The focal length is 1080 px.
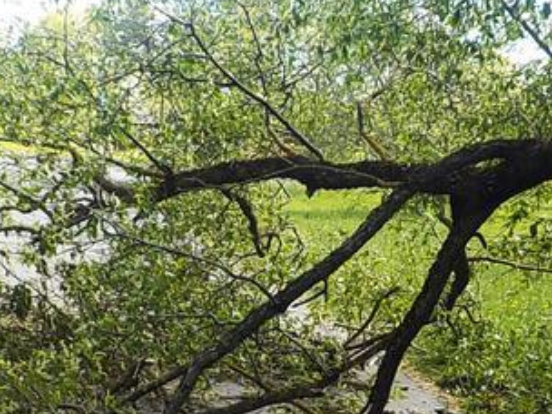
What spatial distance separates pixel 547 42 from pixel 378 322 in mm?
3104

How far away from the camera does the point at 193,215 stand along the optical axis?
24.6 ft

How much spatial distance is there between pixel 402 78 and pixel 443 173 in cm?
106

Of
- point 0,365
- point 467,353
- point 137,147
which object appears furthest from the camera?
point 467,353

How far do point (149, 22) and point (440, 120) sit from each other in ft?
6.96

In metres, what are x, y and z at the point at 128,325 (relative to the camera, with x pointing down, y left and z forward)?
(0.68, 0.84, 6.23)

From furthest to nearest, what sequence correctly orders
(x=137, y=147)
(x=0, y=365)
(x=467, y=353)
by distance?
1. (x=467, y=353)
2. (x=137, y=147)
3. (x=0, y=365)

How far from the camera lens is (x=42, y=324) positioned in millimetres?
6695

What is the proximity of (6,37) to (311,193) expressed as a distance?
2.26 meters

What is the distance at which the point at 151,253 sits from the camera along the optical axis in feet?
20.5

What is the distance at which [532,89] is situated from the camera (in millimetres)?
6357

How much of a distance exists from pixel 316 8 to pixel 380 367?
7.71 ft

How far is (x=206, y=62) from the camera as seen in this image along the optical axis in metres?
6.78

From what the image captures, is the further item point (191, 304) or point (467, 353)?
point (467, 353)

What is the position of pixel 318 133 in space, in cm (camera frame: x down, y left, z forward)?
(-53, -31, 782)

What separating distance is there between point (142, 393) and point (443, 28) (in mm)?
2810

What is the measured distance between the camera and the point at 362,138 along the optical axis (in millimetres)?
7855

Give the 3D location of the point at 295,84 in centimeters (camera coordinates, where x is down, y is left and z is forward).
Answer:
(-80, -13, 720)

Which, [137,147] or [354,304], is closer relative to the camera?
[137,147]

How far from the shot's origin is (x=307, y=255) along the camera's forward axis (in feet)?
26.7

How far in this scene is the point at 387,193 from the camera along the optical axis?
23.1ft

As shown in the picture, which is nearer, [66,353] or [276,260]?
[66,353]

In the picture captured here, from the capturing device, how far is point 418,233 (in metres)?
8.79
